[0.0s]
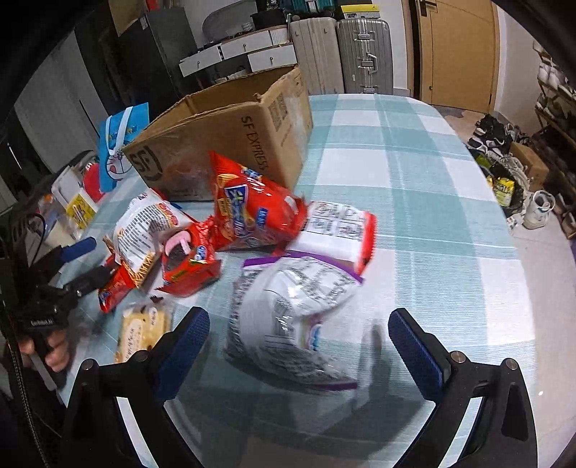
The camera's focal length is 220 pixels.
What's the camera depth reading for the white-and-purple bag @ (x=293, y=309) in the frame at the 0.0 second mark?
11.8 cm
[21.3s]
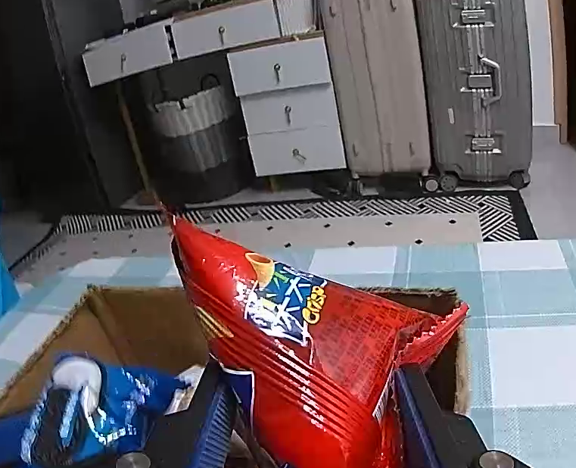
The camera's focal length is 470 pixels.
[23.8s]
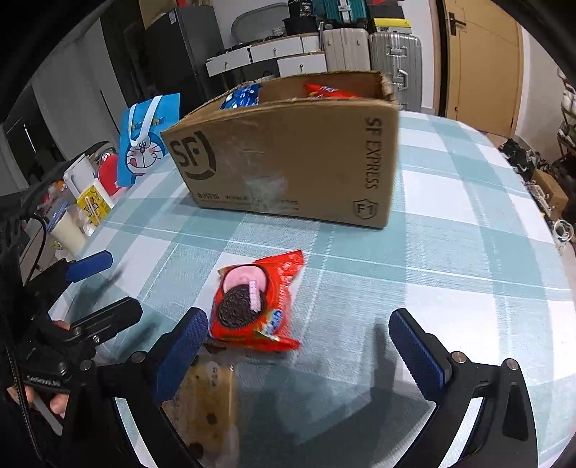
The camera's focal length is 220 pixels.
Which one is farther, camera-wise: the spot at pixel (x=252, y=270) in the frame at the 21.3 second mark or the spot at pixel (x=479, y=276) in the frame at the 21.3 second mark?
The spot at pixel (x=479, y=276) in the frame at the 21.3 second mark
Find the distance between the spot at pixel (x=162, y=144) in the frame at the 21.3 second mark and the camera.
209.2 cm
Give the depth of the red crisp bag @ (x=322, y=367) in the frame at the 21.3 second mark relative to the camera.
11.1 cm
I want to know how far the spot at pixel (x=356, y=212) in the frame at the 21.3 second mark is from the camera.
177.7 cm
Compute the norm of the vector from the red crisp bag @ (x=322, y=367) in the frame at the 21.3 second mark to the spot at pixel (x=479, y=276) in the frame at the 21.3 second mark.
31.6 cm
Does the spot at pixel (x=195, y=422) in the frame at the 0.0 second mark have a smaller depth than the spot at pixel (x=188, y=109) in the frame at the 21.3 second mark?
Yes
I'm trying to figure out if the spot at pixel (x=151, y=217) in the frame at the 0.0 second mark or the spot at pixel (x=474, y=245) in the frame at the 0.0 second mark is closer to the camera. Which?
The spot at pixel (x=474, y=245) in the frame at the 0.0 second mark
